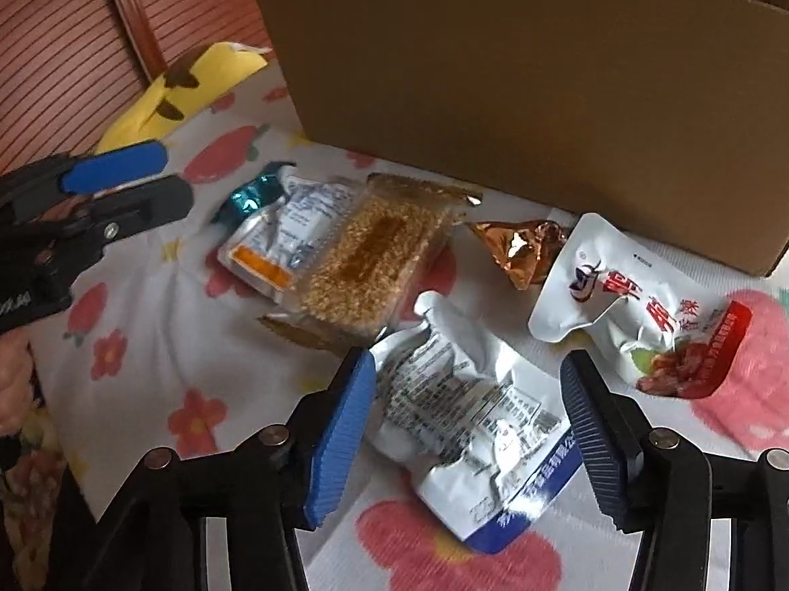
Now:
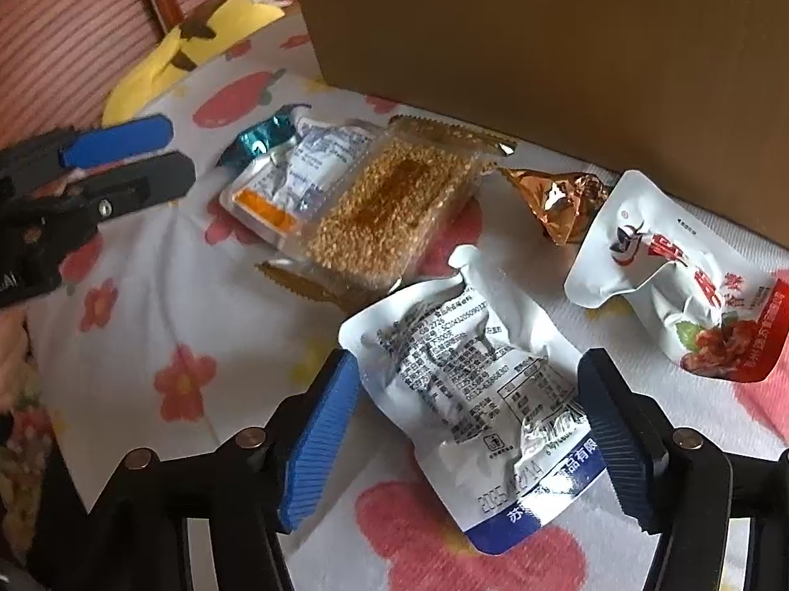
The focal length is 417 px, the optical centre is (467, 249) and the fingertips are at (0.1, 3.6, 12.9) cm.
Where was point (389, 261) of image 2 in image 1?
[374, 311]
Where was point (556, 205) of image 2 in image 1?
[519, 252]
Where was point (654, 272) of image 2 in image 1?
[608, 307]
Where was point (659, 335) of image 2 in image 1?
[616, 362]
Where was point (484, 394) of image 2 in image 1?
[459, 424]
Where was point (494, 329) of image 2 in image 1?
[462, 365]
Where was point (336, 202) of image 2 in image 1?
[324, 259]
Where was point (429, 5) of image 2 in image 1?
[398, 70]
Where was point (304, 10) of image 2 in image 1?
[283, 70]
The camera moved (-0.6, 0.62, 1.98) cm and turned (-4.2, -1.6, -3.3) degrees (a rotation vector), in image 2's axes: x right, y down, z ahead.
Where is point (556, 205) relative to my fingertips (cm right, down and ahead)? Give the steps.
In image 1: (519, 252)
Lens distortion: too large to triangulate
Estimated depth ≈ 14.2 cm
Right of the camera = (x − centre x) × depth ÷ focal length = (556 − 467) × 14.2 ÷ 417 = 3.0 cm
Down from the camera = (y − centre y) × depth ÷ focal length = (205 − 249) × 14.2 ÷ 417 = -1.5 cm
From the fingertips = (right, down, depth) − fingertips = (3.0, -1.5, 14.2) − (0.1, 3.6, 12.9) = (2.9, -5.1, 1.3) cm
Would closing now pinch that exact spot? no
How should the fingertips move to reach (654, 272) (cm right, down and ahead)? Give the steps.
In image 1: (608, 307)
Lens distortion: too large to triangulate
Estimated depth ≈ 12.7 cm
Right of the camera ≈ 6.1 cm
Down from the camera ≈ 0.8 cm
From the fingertips = (right, down, depth) − fingertips = (6.1, 0.8, 12.7) − (0.1, 3.6, 12.9) = (6.0, -2.8, -0.2) cm
Would closing now pinch that exact spot? no
